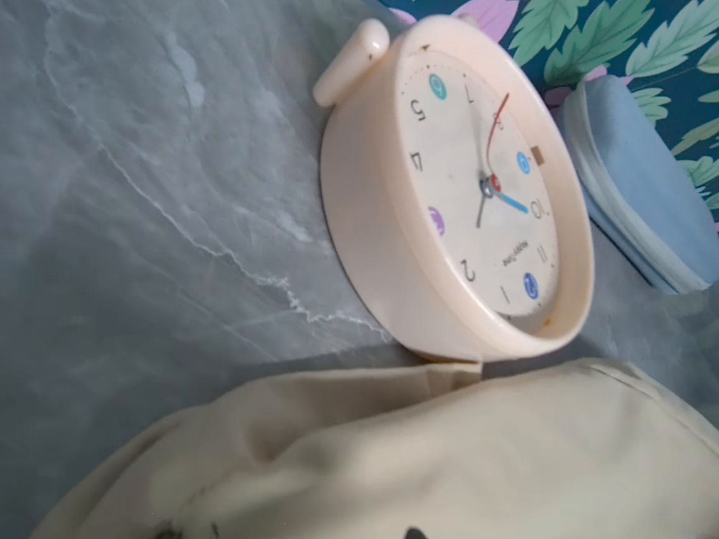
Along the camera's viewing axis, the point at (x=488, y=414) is 16.5cm out.
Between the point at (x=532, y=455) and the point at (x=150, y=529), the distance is 15.0cm.
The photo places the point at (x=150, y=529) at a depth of 8.1cm.
